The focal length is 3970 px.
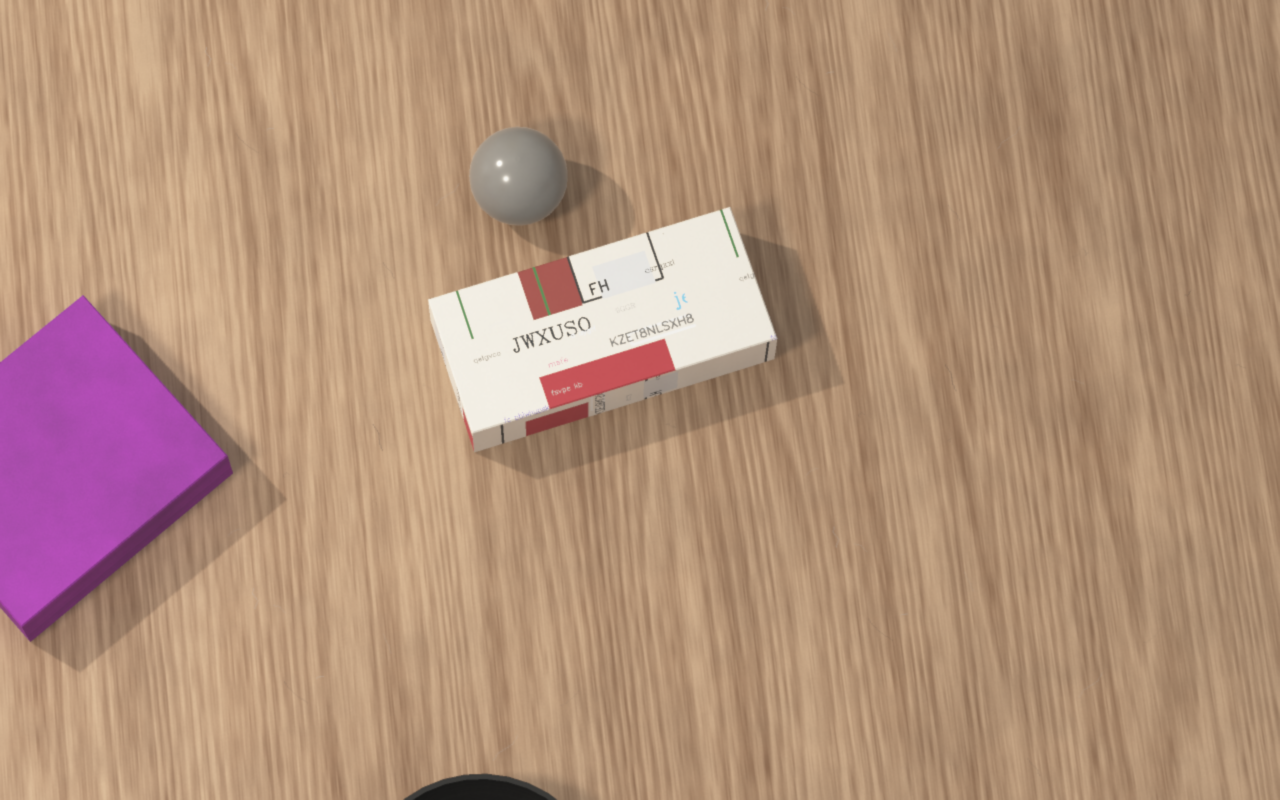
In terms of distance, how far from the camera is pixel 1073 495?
2264 mm

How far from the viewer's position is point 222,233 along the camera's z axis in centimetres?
230.4

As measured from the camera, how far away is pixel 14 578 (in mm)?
2204

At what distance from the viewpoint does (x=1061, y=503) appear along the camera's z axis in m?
2.263

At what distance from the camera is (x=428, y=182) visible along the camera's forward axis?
231.5 cm

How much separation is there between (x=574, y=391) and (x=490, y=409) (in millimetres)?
48

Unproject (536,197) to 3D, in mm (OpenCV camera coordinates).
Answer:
(-59, -115, 2264)

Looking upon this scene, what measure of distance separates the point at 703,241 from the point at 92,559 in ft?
1.276

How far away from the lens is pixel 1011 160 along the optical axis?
7.624 feet

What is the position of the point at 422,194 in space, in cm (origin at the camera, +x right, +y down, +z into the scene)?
(-12.7, -12.0, 231.3)

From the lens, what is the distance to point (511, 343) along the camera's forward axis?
2.245m

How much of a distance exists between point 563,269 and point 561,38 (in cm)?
16.2

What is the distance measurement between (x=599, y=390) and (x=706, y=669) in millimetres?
168

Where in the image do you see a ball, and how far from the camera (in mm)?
[518,176], 2258 mm

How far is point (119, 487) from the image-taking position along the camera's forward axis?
2220mm
